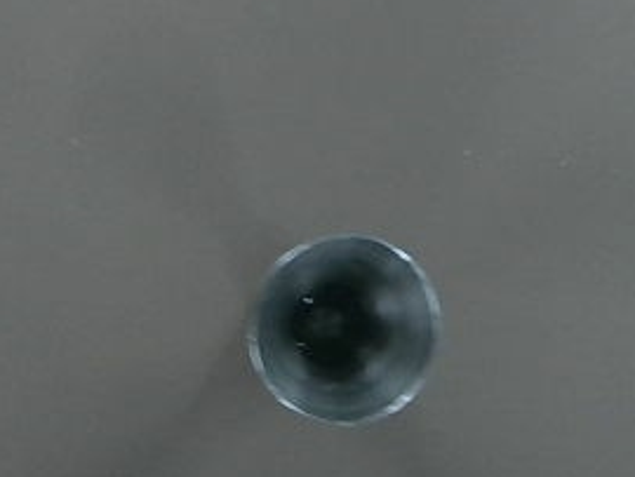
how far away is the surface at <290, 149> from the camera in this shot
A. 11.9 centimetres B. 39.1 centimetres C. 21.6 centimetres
B
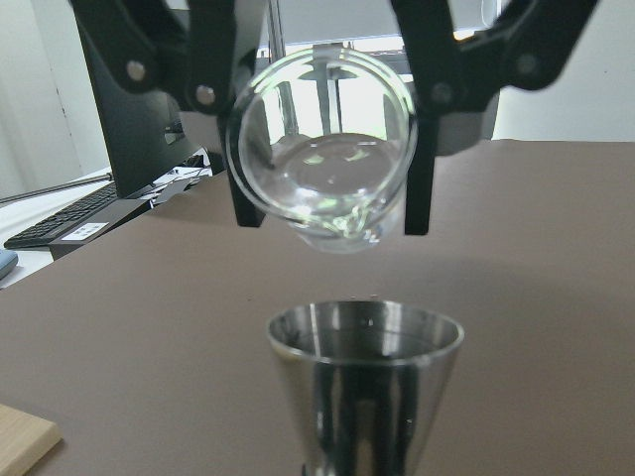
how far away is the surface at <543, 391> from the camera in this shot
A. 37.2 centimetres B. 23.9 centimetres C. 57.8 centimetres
A
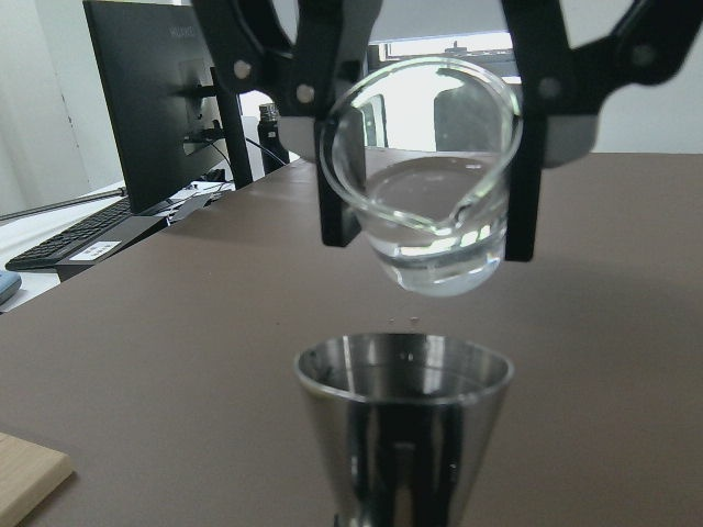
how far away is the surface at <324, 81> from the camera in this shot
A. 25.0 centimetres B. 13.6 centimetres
B
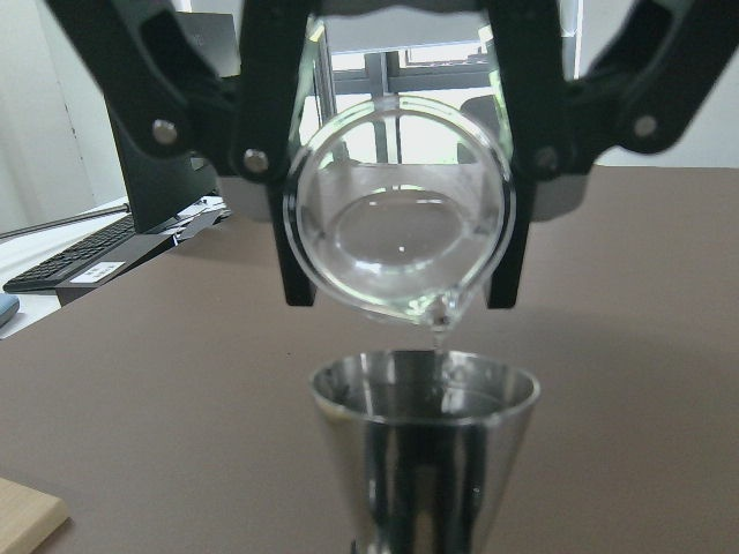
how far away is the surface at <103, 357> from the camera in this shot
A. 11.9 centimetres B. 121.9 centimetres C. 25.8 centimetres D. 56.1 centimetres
D
